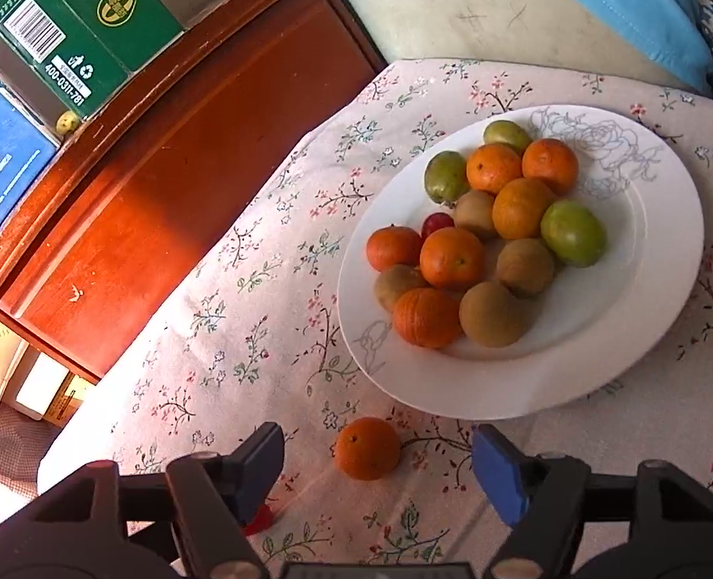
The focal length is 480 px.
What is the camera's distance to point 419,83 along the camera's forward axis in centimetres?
39.8

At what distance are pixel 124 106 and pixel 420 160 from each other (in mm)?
246

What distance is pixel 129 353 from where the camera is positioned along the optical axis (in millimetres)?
423

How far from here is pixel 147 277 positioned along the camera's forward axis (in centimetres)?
43.0

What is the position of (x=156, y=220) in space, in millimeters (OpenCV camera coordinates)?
(-186, -66, 414)

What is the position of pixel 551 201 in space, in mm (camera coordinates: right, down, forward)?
(94, -44, 215)

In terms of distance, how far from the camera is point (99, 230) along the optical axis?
0.386 meters

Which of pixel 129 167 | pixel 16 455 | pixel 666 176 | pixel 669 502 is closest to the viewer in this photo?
pixel 669 502

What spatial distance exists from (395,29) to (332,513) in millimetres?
419

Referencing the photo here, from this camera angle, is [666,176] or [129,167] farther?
[129,167]

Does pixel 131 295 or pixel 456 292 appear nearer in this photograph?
pixel 456 292

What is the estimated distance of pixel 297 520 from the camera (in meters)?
0.220

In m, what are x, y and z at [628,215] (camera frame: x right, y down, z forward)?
(0.133, -0.039, 0.207)

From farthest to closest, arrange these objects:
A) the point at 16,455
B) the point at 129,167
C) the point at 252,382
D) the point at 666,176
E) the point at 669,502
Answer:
the point at 16,455 > the point at 129,167 > the point at 252,382 > the point at 666,176 > the point at 669,502

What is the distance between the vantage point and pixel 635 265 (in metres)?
0.190

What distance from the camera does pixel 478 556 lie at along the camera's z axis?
0.538 ft

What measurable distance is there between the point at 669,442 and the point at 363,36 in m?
0.458

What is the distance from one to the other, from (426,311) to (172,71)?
0.304m

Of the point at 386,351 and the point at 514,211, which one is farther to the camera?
the point at 386,351

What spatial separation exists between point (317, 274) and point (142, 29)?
9.81 inches

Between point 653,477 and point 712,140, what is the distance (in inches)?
8.93

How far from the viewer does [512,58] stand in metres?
0.337

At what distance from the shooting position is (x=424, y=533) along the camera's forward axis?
0.183 m
